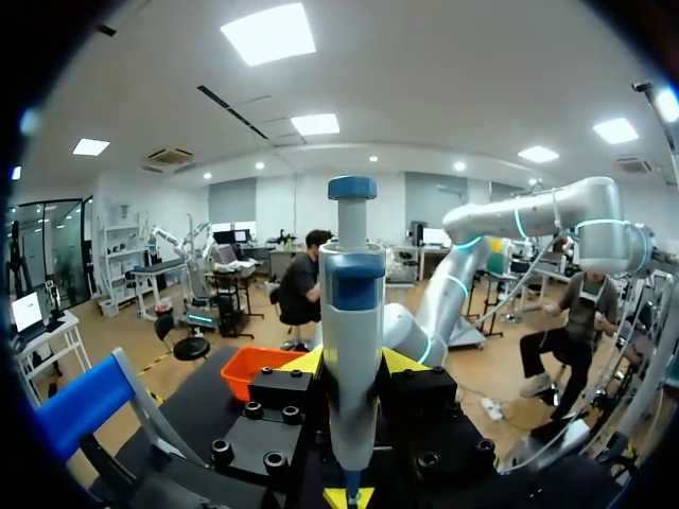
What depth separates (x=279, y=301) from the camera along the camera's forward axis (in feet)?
6.349

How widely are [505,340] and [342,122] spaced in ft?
11.379

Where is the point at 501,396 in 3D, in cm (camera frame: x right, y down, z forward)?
(116.0, 100.7, 123.1)

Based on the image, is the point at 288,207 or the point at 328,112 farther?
the point at 288,207

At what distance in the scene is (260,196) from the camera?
5209 millimetres

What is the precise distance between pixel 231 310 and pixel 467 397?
2.688 m

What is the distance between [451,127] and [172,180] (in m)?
5.686

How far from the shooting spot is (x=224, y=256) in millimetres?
2275

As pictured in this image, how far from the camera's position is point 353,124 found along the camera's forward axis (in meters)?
2.736

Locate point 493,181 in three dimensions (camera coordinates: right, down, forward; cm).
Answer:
(383.8, -224.9, 486.8)

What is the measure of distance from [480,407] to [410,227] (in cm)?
455.2

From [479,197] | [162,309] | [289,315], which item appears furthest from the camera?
[479,197]

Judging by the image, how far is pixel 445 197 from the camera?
201.50 inches

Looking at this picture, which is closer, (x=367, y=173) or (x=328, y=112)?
(x=328, y=112)

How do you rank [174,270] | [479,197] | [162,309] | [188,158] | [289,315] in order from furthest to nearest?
[479,197]
[174,270]
[188,158]
[162,309]
[289,315]

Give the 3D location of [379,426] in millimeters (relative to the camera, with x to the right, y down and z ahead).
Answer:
(64, 362, 409)

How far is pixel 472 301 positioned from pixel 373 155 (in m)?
3.225

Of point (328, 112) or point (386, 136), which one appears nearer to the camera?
point (328, 112)

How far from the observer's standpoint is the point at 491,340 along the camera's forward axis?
2.100 meters

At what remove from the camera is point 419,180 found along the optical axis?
5.066 m

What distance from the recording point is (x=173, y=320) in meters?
1.379

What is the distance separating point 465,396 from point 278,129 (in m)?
3.768

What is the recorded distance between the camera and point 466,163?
388.1 centimetres
